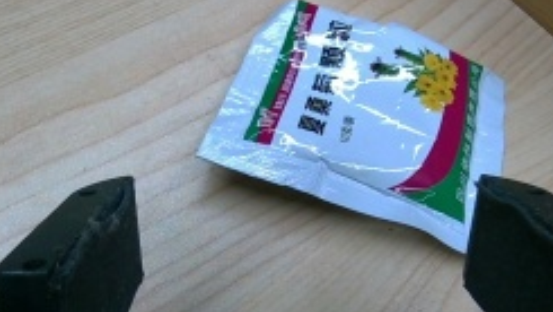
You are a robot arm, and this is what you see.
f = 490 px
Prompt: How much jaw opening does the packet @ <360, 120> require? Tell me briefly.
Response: To grasp the packet @ <360, 120>, the gripper must open about 8.0 cm.

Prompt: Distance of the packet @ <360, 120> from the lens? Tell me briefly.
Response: The depth of the packet @ <360, 120> is 13.6 cm.

